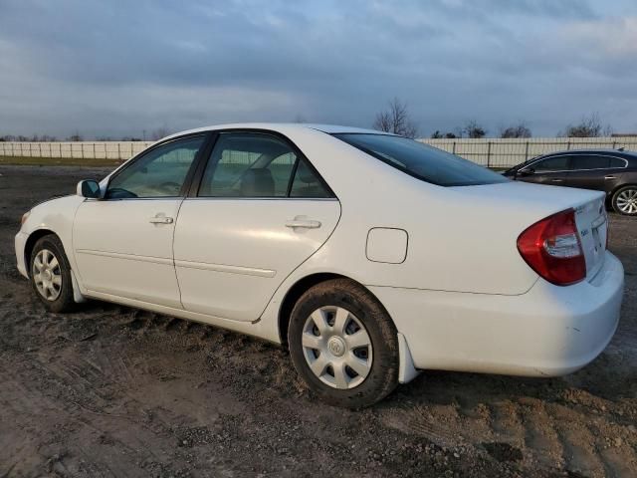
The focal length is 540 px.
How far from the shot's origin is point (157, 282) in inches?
150

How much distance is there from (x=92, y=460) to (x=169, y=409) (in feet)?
1.83

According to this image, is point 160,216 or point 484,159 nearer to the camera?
point 160,216

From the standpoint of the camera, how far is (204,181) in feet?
12.1

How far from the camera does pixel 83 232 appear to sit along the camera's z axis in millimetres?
4277

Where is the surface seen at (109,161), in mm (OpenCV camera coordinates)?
(-22424, -8295, 58375)

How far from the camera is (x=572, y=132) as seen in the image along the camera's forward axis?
54.8m

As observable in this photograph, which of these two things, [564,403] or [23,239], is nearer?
[564,403]

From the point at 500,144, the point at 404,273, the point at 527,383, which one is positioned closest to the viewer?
the point at 404,273

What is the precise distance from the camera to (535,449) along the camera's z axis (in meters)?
2.66

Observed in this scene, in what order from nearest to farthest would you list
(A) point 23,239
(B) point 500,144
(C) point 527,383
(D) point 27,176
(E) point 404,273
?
(E) point 404,273 < (C) point 527,383 < (A) point 23,239 < (D) point 27,176 < (B) point 500,144

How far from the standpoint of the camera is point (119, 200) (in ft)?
13.6

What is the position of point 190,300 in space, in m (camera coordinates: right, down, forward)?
(-0.86, 0.41, 3.64)

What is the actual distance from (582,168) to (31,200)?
44.1 feet

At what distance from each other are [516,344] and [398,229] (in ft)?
2.56

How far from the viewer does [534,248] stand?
250 centimetres

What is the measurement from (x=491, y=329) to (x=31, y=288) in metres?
4.74

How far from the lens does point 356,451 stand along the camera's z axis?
8.70ft

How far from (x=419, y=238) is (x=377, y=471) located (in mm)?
1113

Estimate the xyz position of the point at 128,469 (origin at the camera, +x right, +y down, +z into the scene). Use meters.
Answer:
(-0.88, 1.06, 2.51)

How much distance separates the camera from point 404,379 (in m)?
2.82

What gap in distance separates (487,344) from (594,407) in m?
0.98

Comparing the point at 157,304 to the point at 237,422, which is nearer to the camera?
the point at 237,422
